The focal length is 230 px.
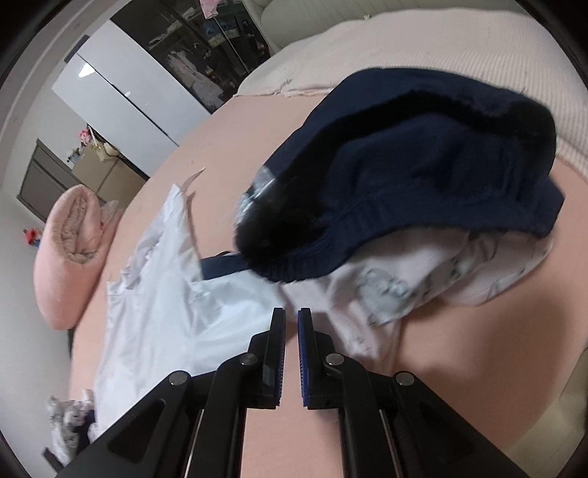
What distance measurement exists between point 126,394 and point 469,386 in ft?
1.382

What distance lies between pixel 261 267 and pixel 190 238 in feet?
0.872

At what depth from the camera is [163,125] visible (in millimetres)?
1552

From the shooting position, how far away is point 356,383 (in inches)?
2.50

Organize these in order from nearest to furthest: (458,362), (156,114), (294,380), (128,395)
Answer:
(458,362) < (294,380) < (128,395) < (156,114)

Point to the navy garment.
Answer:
[423,177]

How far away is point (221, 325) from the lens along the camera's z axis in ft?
0.606

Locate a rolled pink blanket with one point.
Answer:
(70, 254)

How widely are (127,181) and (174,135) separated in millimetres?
623

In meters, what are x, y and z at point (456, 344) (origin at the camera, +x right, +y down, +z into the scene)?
(0.090, 0.049, 0.095)

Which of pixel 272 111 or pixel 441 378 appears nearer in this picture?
pixel 441 378

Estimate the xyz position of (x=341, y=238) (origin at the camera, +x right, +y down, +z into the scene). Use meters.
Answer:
(0.020, -0.007, 0.092)

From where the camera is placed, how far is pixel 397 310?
0.102m

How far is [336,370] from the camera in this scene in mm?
72

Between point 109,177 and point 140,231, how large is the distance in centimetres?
167.0

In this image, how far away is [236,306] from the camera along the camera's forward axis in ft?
0.597

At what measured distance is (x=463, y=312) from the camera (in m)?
0.101

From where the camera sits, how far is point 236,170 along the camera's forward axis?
377mm

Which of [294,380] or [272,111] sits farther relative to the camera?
[272,111]
